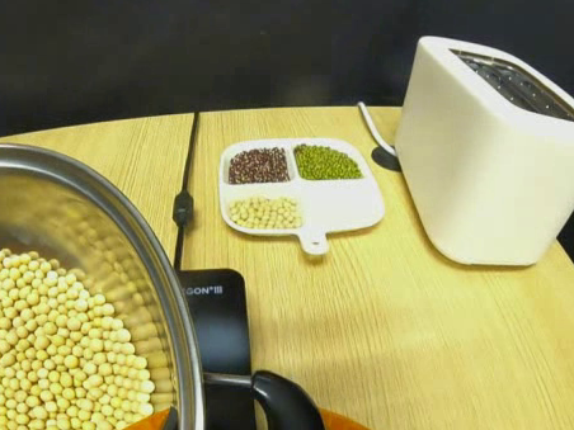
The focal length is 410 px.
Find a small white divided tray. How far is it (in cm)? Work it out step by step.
Pixel: (339, 203)
Edge pixels: (219, 196), (381, 196)
Apparent size = 381 - 219 = 162 px
Real size ≈ 17.0 cm
Depth = focal length * real size / apparent size = 410 * 17.0 / 162 = 43.0 cm
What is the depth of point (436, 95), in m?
0.338
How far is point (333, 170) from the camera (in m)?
0.448
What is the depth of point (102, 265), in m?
0.212
